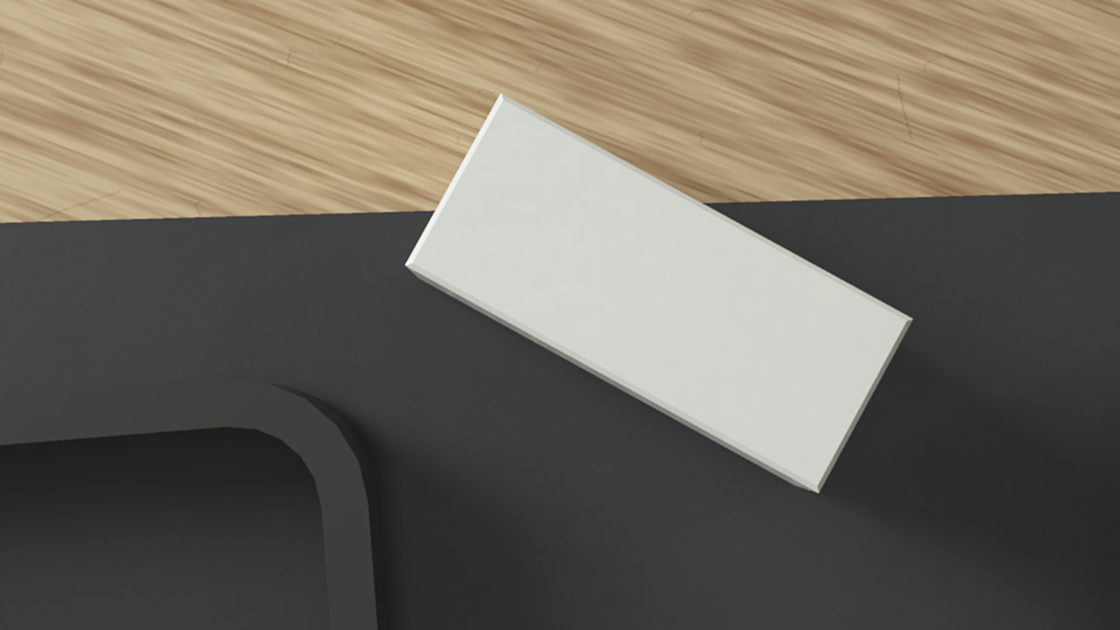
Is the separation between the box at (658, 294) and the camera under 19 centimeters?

No.

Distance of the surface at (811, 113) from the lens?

30.9 centimeters.

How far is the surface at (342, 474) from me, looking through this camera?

28.4 centimeters.

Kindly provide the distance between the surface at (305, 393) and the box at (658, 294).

6.4 centimeters.

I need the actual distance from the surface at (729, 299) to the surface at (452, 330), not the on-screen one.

5.2 centimeters.

